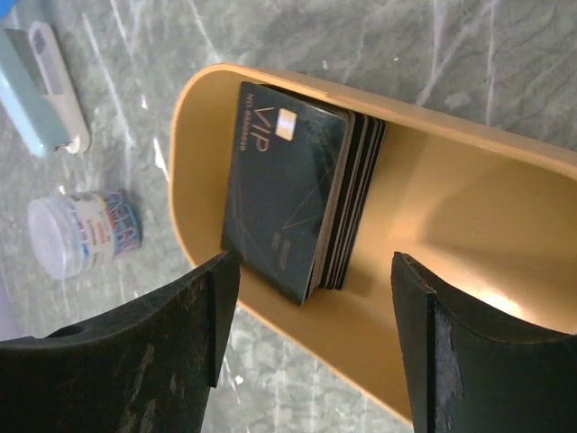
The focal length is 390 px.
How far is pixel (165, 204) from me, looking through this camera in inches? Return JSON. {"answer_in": 11.3}
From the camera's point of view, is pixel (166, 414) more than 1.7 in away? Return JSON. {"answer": true}
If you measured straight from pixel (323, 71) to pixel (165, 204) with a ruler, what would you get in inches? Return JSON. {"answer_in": 6.3}
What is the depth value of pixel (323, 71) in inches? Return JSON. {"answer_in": 6.9}
